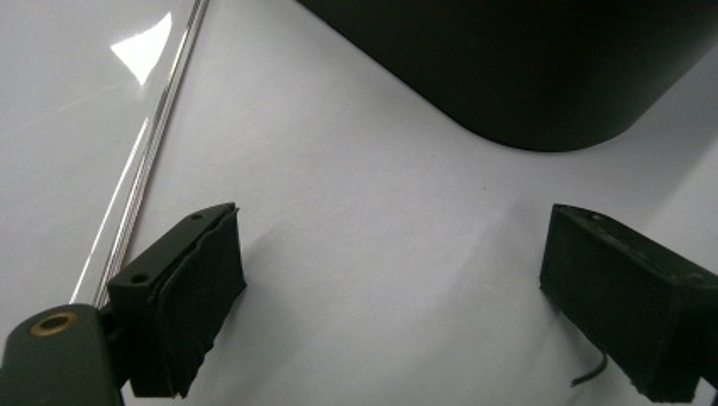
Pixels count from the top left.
What's the distance from my viewpoint to the point at (461, 105)?
It's about 11.6cm away.

What distance separates the point at (403, 323) from the camera?
Looks like 9.5cm.

Find the distance between the point at (615, 164) and the point at (461, 105).
About 5.3cm apart.

Depth estimate for the point at (649, 24), please.
The point at (649, 24) sits about 7.4cm away.

